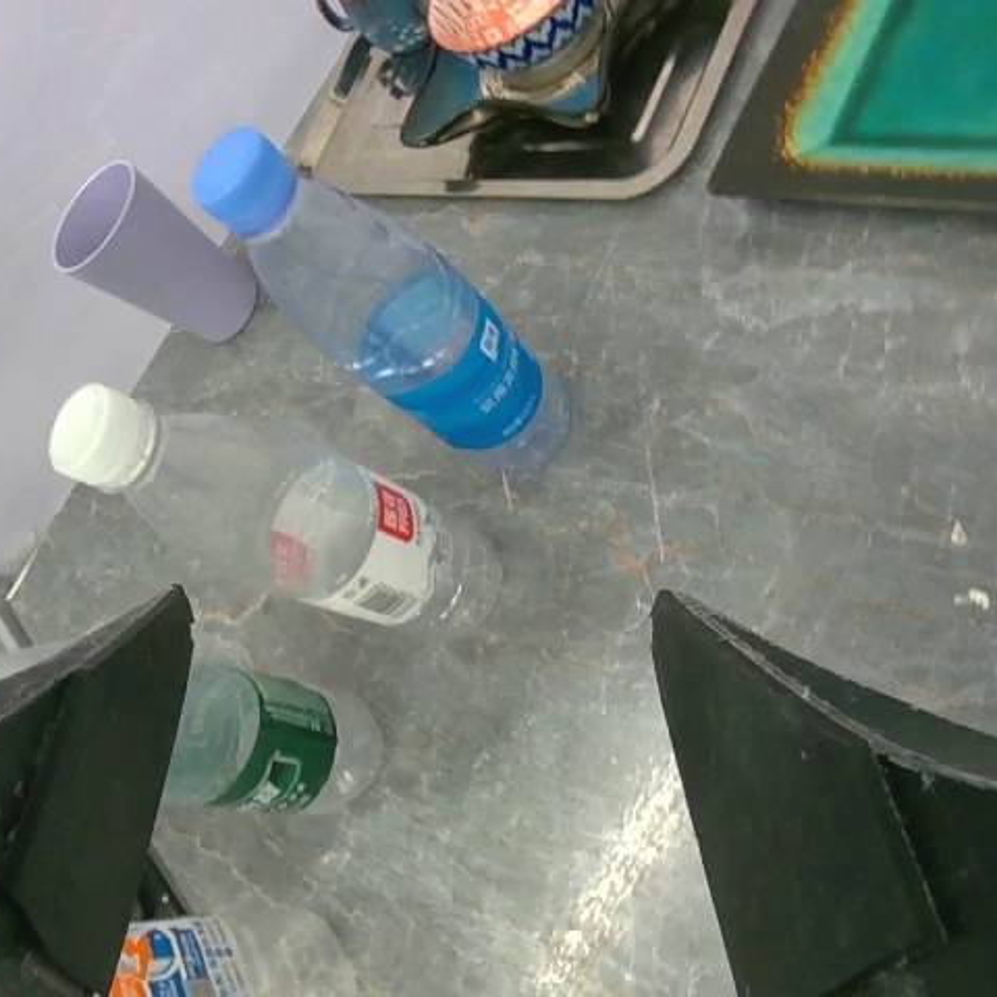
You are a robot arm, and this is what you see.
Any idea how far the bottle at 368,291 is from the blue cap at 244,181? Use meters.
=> About 0.061 meters.
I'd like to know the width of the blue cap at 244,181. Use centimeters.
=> About 3.6 centimeters.
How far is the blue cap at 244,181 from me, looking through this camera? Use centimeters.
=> About 26.7 centimeters.
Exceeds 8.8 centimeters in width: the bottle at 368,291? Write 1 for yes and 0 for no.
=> 0
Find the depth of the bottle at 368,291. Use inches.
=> About 12.1 inches.
